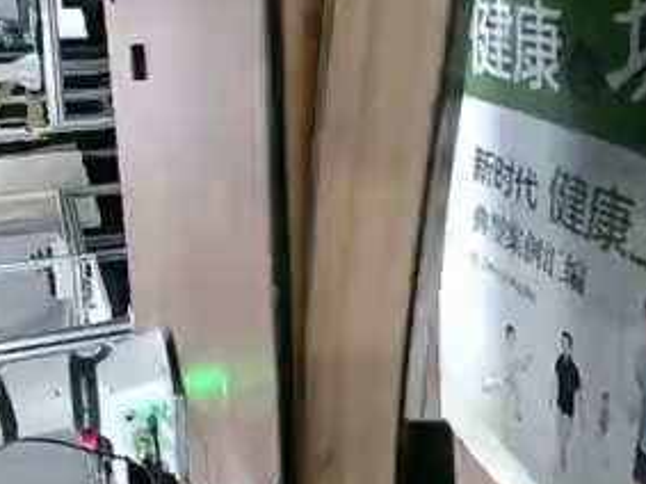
Input: I'm trying to figure out if the spot at pixel (553, 313) or the spot at pixel (329, 259) is closer to the camera. Which?
Output: the spot at pixel (329, 259)
Input: Report the depth value at the spot at pixel (638, 364). [millimetres] Say it as you would aloud.
Output: two hundred thirteen millimetres
Input: Which is closer to the camera if you compare the spot at pixel (590, 135) and the spot at pixel (494, 350)?
Output: the spot at pixel (590, 135)
